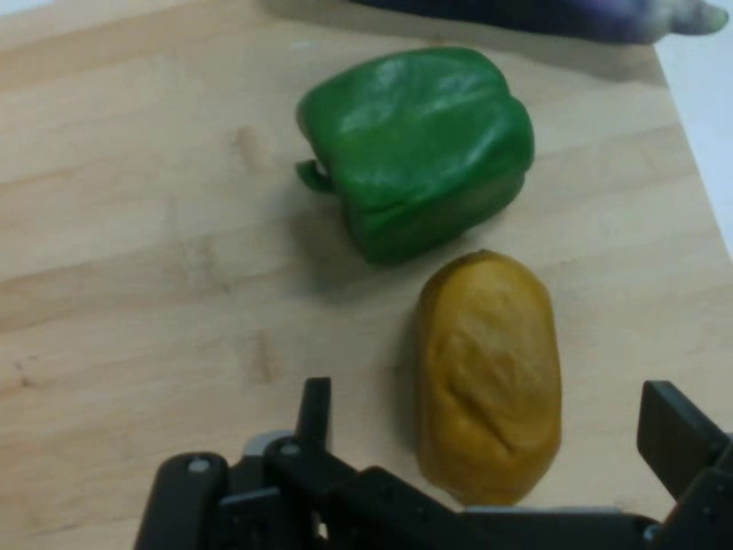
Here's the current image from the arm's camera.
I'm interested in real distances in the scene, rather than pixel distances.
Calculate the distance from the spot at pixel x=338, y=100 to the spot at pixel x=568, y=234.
117 mm
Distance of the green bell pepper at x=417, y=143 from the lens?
249 mm
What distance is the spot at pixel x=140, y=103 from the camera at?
333 mm
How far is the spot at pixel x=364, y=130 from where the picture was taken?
250 mm
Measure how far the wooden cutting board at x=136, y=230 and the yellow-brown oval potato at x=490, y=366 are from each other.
177 mm
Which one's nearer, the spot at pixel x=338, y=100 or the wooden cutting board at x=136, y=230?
The spot at pixel x=338, y=100
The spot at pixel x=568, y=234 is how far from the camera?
298 mm
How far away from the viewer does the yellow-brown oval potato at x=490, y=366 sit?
231 mm
